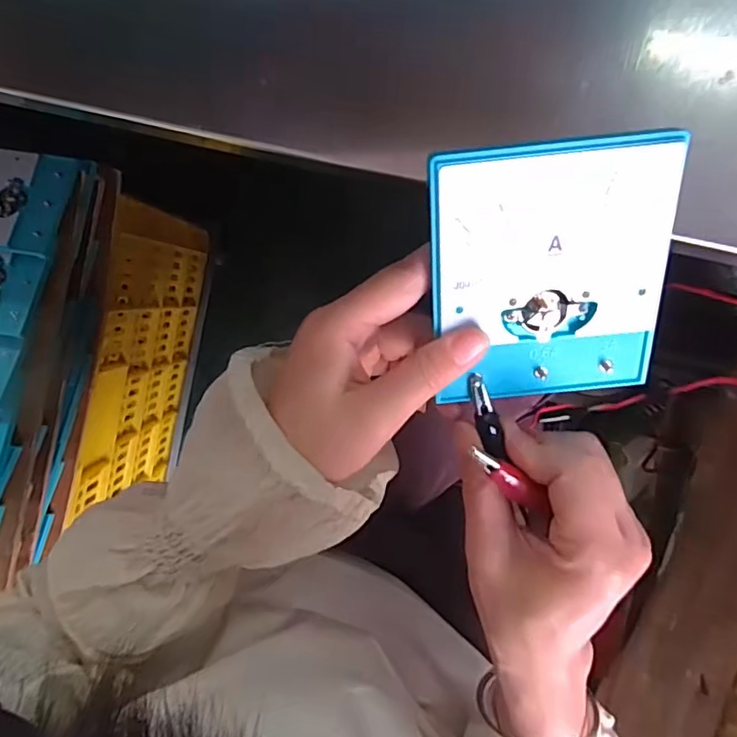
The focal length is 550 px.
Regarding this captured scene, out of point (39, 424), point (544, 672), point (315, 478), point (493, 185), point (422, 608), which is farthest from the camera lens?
point (39, 424)

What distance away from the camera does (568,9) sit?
377 mm

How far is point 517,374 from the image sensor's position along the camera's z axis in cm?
25.8

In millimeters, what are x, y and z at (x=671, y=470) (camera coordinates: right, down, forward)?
(361, 118, 680)

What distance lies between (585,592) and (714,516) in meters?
0.38

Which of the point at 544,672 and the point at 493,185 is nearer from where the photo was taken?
the point at 493,185

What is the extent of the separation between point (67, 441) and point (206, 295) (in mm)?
434

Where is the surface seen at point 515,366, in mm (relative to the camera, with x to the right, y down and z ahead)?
(67, -2, 256)

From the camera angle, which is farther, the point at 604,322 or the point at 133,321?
the point at 133,321

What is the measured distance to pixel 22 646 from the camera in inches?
11.25

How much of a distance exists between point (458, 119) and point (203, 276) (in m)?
0.62

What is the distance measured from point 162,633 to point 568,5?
1.561 ft

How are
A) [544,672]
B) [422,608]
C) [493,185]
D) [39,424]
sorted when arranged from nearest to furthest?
1. [493,185]
2. [544,672]
3. [422,608]
4. [39,424]

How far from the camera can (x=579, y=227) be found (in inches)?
8.64

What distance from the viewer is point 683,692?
52.4 cm

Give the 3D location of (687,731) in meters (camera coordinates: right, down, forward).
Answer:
(0.276, 0.311, 0.512)

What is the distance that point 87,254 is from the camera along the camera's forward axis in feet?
1.79

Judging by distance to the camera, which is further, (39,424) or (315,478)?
(39,424)

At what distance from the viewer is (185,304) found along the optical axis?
921 mm

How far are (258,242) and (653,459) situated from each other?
0.74m

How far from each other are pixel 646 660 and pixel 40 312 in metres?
0.67

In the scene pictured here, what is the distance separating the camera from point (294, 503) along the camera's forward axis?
248 millimetres

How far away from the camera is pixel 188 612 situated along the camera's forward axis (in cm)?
30.0
